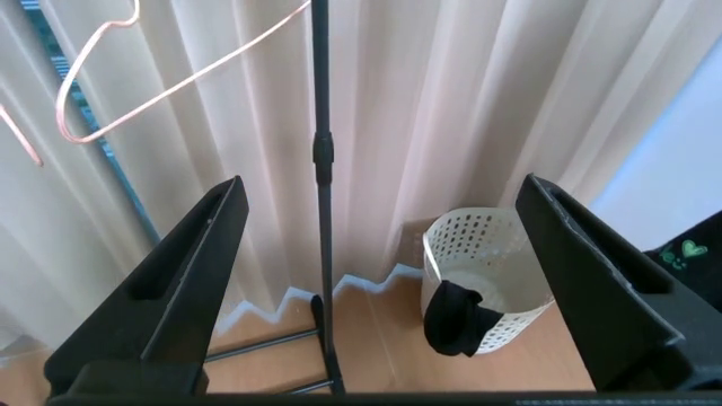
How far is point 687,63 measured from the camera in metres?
0.940

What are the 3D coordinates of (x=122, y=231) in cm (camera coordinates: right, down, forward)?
(-52.4, 6.9, 81.8)

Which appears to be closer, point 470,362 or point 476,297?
point 476,297

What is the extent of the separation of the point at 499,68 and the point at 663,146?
0.645 metres

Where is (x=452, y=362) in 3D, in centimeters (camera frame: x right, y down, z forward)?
(30.0, 51.4, 117.1)

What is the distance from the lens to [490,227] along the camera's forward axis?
1243 mm

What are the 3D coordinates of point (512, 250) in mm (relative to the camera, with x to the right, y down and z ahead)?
(520, 169, 1247)

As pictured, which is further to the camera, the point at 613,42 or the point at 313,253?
the point at 313,253

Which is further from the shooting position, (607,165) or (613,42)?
(607,165)

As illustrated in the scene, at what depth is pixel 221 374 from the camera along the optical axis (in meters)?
1.113

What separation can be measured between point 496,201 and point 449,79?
0.521 meters

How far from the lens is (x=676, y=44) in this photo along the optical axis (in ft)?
2.965

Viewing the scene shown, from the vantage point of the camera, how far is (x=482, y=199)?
1167 millimetres

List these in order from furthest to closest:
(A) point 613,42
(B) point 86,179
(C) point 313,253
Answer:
(C) point 313,253, (A) point 613,42, (B) point 86,179

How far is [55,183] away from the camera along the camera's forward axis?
29.58 inches

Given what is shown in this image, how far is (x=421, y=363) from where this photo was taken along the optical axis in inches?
45.74

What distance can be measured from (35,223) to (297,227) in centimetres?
56.8

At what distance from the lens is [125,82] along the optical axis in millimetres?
620

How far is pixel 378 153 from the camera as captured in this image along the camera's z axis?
91.9 cm

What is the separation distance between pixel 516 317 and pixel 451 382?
1.090 feet

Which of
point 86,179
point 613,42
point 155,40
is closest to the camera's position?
point 155,40

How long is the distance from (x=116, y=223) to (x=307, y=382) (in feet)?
2.270

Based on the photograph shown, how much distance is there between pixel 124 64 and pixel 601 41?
0.955 meters
